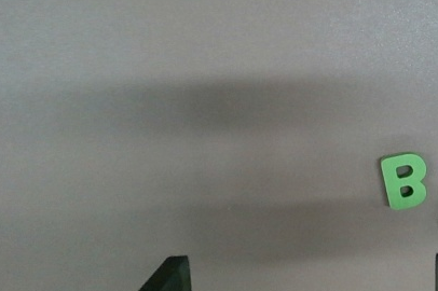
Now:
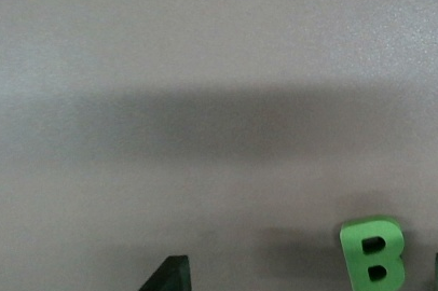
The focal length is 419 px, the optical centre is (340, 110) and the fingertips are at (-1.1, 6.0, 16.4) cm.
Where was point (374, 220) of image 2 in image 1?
[406, 154]
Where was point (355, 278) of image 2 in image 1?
[391, 194]
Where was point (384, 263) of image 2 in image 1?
[412, 184]
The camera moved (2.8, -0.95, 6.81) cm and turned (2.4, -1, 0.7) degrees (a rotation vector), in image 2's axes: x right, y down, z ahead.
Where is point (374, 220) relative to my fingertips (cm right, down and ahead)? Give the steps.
In image 1: (406, 154)
Lens distortion: small
Corrected for the turn = (406, 154) rotated by (-2.4, 1, -0.7) degrees = (415, 171)
Disparity in y = 171 - 220 = -49 px
Pixels from centre = 171 - 110 = 61 px
Depth = (focal length * move down - pixels from centre * move ahead) / disparity = (419 * (-0.95) - 61 * 6.81) / (-49) = (-398.05 - 415.41) / (-49) = -813.46 / (-49) = 16.6 cm
Right of the camera = (x - centre x) * depth / focal length = (374 - 340) * 16.6 / 419 = 1.3 cm
Down from the camera = (y - centre y) * depth / focal length = (220 - 110) * 16.6 / 419 = 4.4 cm
Offset = (right, down, depth) - fingertips = (1.3, 4.4, 16.6) - (-1.1, 6.0, 16.4) = (2.4, -1.6, 0.2) cm
Between the fingers? maybe
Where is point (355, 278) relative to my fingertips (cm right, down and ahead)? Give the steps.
In image 1: (391, 194)
Lens distortion: small
Corrected for the turn = (391, 194) rotated by (-2.4, 1, -0.7) degrees = (400, 212)
Disparity in y = 212 - 278 = -66 px
Pixels from centre = 212 - 110 = 102 px
Depth = (focal length * move down - pixels from centre * move ahead) / disparity = (419 * (-0.95) - 102 * 6.81) / (-66) = (-398.05 - 694.62) / (-66) = -1092.67 / (-66) = 16.6 cm
Right of the camera = (x - centre x) * depth / focal length = (355 - 340) * 16.6 / 419 = 0.6 cm
Down from the camera = (y - centre y) * depth / focal length = (278 - 110) * 16.6 / 419 = 6.7 cm
Offset = (right, down, depth) - fingertips = (0.6, 6.7, 16.6) - (-1.1, 6.0, 16.4) = (1.7, 0.7, 0.2) cm
Between the fingers? yes
